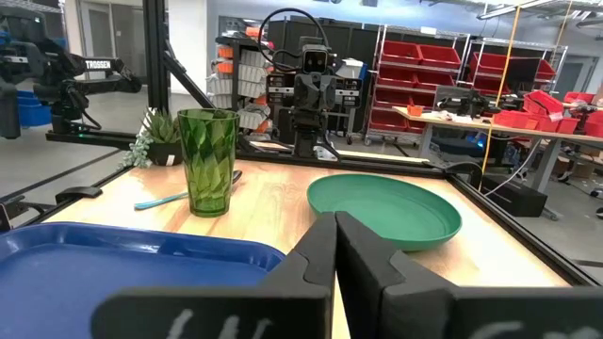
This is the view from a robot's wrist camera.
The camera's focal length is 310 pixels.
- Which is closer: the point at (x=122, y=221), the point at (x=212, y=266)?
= point at (x=212, y=266)
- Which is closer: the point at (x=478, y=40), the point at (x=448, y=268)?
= point at (x=448, y=268)
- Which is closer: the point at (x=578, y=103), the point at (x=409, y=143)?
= point at (x=578, y=103)
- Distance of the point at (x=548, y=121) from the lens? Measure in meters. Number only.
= 2.44
